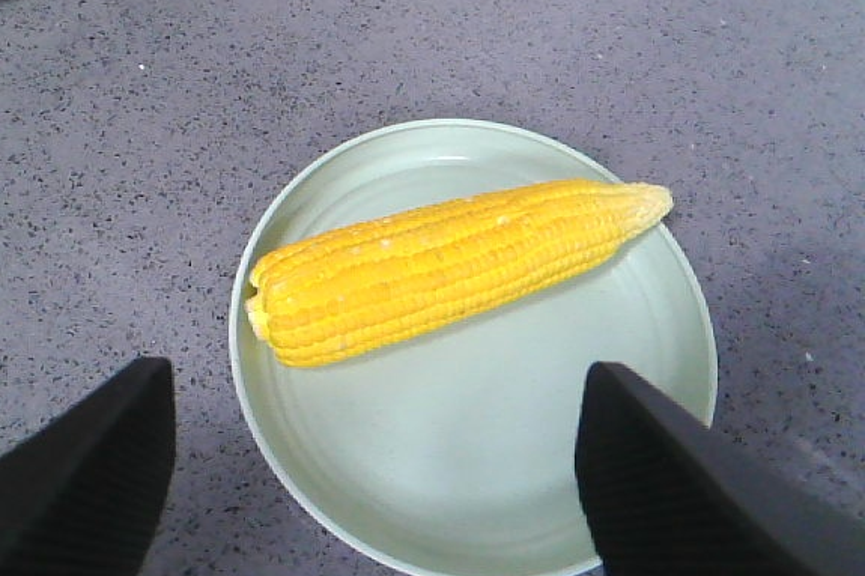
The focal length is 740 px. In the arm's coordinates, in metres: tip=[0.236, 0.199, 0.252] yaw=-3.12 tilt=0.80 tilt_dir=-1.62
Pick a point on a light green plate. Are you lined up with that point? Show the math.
Light green plate: pixel (424, 447)
Where the gripper would land, going straight down: (339, 496)
Gap right in the image ≈ 0.033 m
Gap up in the image ≈ 0.019 m
Image right, in the arm's axes = (cos(yaw), sin(yaw)) = (cos(-3.12), sin(-3.12)) = (-1.000, -0.022)
Image up, in the arm's axes = (-sin(yaw), cos(yaw)) = (0.022, -1.000)
Move = gap right × image right + gap up × image up = 0.033 × (-1.000, -0.022) + 0.019 × (0.022, -1.000) = (-0.033, -0.020) m
Target = tip + move = (0.236, 0.199) + (-0.033, -0.020) = (0.203, 0.179) m
Distance to move = √((-0.033)² + (-0.020)²) = 0.039 m
Lined up (within 0.02 m)? 0.039 ≥ 0.02, so no
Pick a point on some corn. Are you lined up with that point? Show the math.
Corn: pixel (348, 291)
Where the gripper would land, going straight down: (339, 496)
Gap right in the image ≈ 0.000 m
Gap up in the image ≈ 0.069 m
Image right, in the arm's axes = (cos(yaw), sin(yaw)) = (cos(-3.12), sin(-3.12)) = (-1.000, -0.022)
Image up, in the arm's axes = (-sin(yaw), cos(yaw)) = (0.022, -1.000)
Move = gap right × image right + gap up × image up = 0.000 × (-1.000, -0.022) + 0.069 × (0.022, -1.000) = (0.002, -0.069) m
Target = tip + move = (0.236, 0.199) + (0.002, -0.069) = (0.238, 0.130) m
Distance to move = √(0.002² + (-0.069)²) = 0.069 m
Lined up (within 0.02 m)? 0.069 ≥ 0.02, so no
